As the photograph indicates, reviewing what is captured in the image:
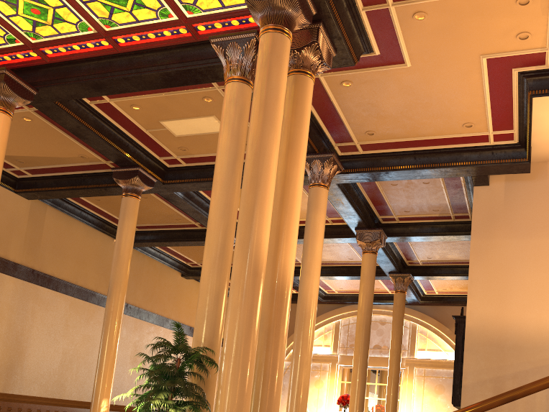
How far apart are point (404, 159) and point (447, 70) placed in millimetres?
2698

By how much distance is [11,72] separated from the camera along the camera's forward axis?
983cm

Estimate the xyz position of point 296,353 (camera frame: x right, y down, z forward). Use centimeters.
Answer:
(41, 246, 1027)

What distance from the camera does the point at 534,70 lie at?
889cm

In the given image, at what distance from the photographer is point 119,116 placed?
11.5 m

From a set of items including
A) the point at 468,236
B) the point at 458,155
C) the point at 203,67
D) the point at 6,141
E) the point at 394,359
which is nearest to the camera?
the point at 203,67

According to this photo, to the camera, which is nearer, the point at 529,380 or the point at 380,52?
the point at 380,52

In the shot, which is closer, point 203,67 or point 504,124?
point 203,67

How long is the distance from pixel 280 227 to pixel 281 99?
1391 millimetres

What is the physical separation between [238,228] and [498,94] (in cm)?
504

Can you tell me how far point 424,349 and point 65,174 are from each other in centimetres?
1386

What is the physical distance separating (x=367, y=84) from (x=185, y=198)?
592cm

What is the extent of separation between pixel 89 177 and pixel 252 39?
23.6 feet

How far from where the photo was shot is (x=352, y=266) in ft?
63.1

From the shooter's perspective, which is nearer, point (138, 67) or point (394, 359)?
point (138, 67)

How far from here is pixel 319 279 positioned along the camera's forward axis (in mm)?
10781

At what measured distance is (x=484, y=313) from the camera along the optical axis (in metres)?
11.0

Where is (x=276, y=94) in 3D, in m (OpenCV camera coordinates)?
(0.01, -1.16, 7.05)

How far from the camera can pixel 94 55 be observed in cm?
965

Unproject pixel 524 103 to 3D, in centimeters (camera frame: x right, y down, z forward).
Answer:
(368, -148, 960)

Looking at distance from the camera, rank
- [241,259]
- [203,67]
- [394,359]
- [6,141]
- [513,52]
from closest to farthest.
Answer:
[241,259] → [513,52] → [203,67] → [6,141] → [394,359]

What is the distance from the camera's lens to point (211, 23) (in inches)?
344

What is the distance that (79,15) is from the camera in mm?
8905
